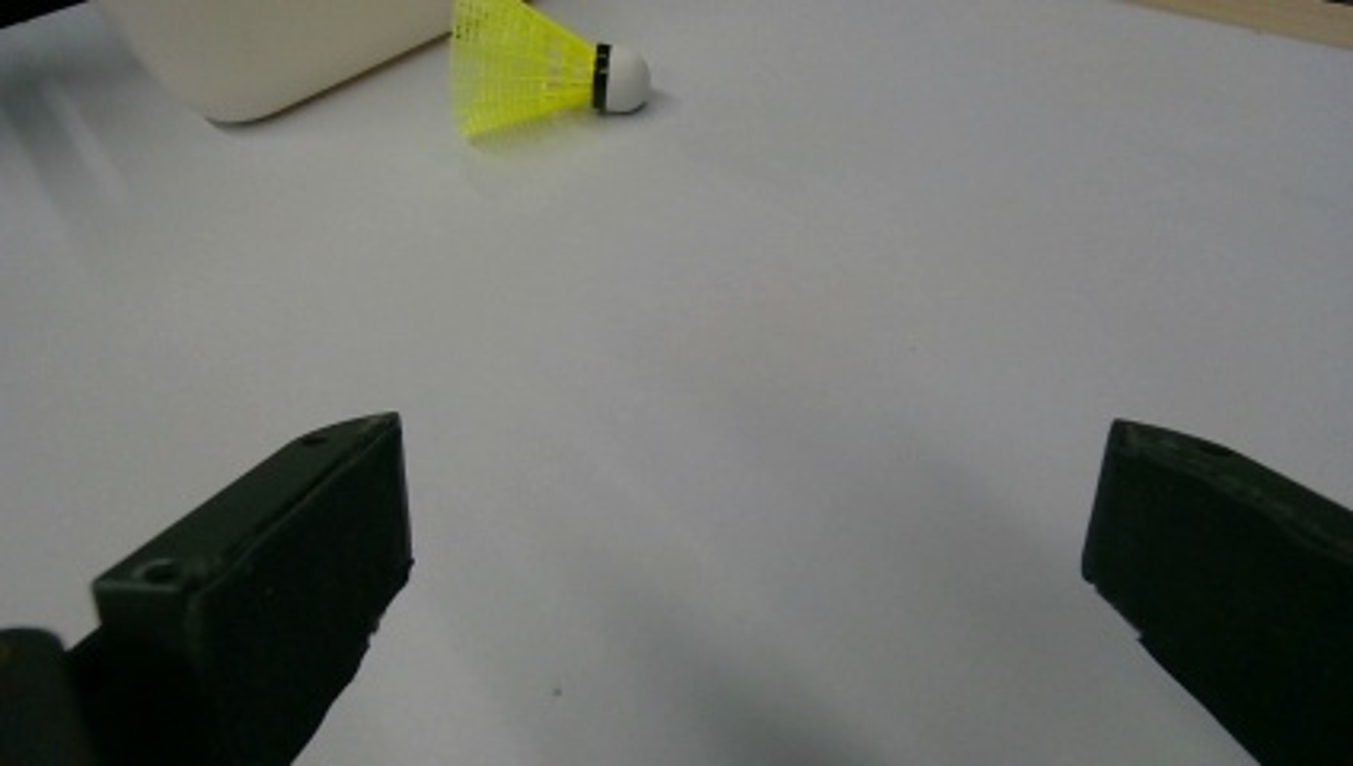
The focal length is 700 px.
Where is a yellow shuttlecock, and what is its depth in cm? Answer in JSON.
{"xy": [534, 71], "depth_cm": 29.2}
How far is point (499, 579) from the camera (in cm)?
17.3
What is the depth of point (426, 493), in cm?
19.3
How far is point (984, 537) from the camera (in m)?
0.161
